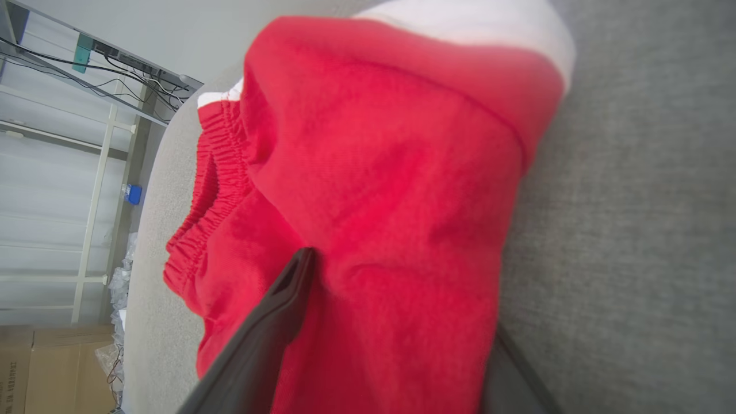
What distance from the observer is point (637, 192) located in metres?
0.059

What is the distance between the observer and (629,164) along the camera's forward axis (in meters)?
0.061

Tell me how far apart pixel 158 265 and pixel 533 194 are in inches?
13.85

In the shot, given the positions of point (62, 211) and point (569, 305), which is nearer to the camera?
point (569, 305)

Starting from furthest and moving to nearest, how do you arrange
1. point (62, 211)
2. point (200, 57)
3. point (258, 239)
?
point (62, 211) → point (200, 57) → point (258, 239)

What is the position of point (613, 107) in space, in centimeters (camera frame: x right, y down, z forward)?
(5.8, -2.9, 6.5)

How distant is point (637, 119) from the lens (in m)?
0.061

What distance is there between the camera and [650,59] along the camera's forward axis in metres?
0.061

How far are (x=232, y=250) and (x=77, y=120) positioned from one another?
241.5cm

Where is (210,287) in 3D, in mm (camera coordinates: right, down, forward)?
(-67, 25, 122)

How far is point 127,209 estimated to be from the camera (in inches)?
74.88

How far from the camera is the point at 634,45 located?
6.4 centimetres

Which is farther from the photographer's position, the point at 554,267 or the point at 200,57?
the point at 200,57

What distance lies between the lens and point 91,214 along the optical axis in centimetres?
180.8

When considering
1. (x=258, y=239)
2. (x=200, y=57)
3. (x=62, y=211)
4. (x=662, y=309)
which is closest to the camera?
(x=662, y=309)

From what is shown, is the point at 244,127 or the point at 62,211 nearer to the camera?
the point at 244,127

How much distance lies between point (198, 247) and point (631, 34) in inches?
6.95

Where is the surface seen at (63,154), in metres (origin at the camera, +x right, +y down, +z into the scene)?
(-1.874, -0.461, 1.690)

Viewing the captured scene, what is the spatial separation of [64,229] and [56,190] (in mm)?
249

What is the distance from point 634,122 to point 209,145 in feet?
0.557

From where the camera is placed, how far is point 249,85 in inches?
4.79

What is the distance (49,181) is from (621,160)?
259.4 centimetres

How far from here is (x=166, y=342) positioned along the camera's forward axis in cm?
25.2
